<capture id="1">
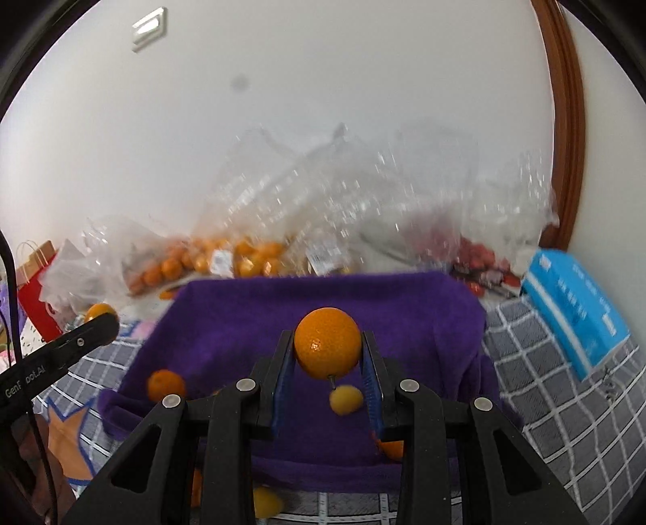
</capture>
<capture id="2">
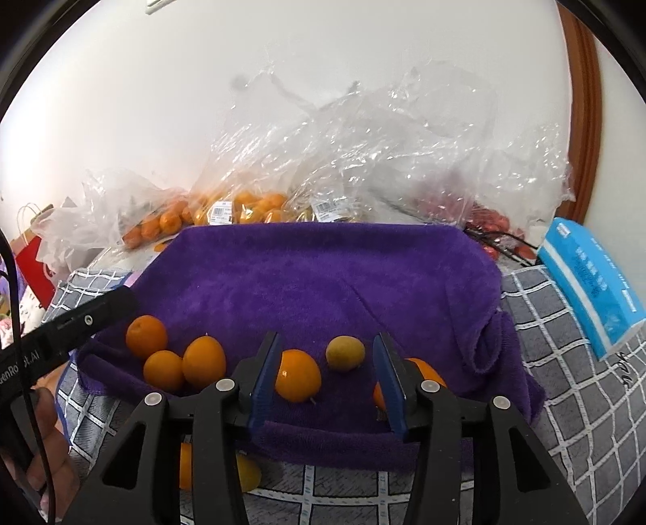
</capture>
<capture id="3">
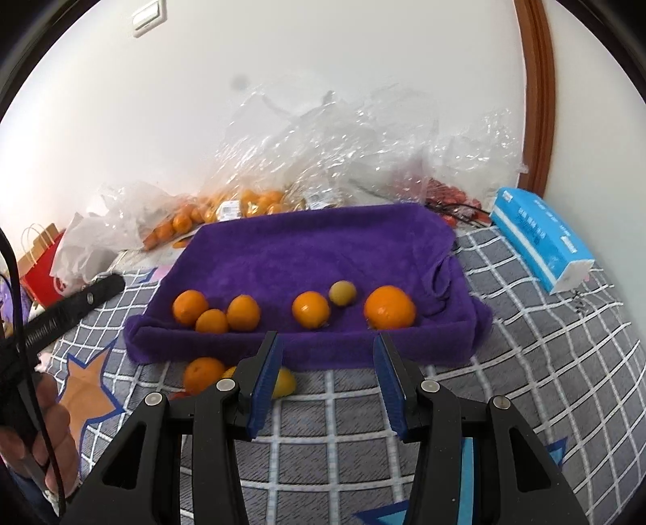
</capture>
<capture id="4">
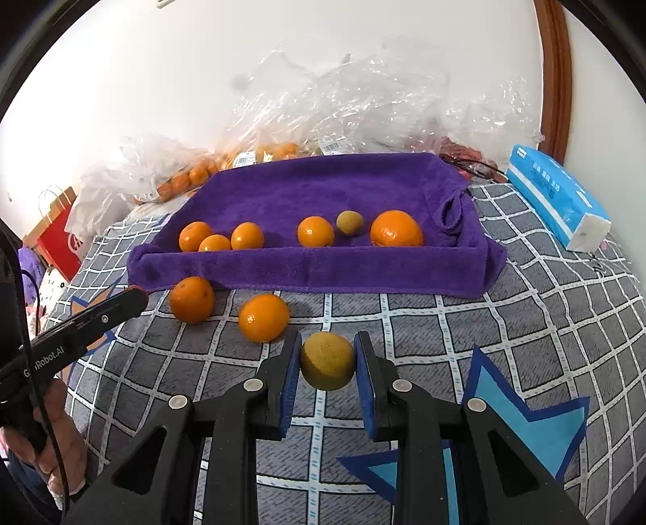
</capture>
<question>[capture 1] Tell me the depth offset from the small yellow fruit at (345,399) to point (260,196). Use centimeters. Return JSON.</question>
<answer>{"value_cm": 17.0}</answer>
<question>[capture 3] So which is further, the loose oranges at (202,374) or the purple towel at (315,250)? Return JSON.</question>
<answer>{"value": "purple towel"}</answer>
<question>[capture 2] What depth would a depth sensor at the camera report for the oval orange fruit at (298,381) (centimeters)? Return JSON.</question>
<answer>{"value_cm": 13.2}</answer>
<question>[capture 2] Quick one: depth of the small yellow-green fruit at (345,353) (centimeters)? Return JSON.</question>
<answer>{"value_cm": 15.2}</answer>
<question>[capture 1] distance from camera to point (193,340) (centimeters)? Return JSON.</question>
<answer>{"value_cm": 25.3}</answer>
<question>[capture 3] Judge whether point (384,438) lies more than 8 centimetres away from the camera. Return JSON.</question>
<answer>{"value": true}</answer>
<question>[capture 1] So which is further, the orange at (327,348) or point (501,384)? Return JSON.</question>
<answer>{"value": "point (501,384)"}</answer>
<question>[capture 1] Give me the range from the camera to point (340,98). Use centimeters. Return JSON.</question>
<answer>{"value_cm": 31.0}</answer>
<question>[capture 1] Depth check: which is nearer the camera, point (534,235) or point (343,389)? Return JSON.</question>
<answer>{"value": "point (343,389)"}</answer>
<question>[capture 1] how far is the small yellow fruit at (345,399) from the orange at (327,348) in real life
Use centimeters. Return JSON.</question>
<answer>{"value_cm": 9.6}</answer>
